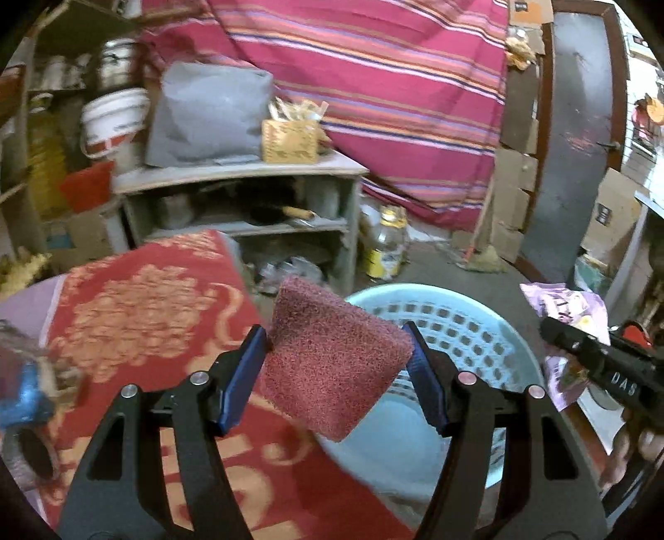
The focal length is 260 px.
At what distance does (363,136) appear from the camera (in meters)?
0.98

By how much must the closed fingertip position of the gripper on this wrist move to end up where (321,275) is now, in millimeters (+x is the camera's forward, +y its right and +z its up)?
(830, -41, -6)

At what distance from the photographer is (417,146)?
1052mm

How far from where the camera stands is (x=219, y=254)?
376 mm

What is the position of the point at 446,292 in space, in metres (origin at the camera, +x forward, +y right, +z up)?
(0.300, 0.144, -0.036)

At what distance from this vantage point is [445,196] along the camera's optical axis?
124.8 cm

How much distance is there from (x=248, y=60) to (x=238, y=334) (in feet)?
3.37

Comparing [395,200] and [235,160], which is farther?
[395,200]

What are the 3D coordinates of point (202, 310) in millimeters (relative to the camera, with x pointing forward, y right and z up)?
(267, -151, -54)

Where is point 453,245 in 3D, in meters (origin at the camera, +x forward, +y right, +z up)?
(1.496, 0.765, 0.121)

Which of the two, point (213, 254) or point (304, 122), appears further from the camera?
point (304, 122)

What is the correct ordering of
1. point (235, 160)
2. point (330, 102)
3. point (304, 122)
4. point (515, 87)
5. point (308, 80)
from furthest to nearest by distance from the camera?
1. point (515, 87)
2. point (330, 102)
3. point (308, 80)
4. point (235, 160)
5. point (304, 122)

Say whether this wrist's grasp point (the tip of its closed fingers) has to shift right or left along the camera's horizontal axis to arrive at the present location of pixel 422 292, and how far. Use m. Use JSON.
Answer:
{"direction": "right", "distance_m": 0.113}

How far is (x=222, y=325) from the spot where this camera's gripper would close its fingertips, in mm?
172

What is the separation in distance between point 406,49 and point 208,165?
97.4 centimetres

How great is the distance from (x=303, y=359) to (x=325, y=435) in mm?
52

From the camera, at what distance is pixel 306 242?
42.06 inches

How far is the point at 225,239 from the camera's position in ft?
1.42

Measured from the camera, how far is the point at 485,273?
1.28 meters

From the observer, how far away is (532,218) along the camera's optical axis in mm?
1189

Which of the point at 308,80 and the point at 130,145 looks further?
the point at 308,80

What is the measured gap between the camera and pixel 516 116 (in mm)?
1042

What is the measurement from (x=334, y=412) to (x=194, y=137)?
82.0 centimetres

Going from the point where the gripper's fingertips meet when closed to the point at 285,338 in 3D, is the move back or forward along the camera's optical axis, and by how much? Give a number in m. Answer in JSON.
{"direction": "back", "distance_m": 0.020}

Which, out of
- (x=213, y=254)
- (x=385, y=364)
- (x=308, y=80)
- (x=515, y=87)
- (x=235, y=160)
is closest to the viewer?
(x=385, y=364)

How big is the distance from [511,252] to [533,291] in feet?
5.07

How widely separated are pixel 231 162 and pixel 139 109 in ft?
1.62
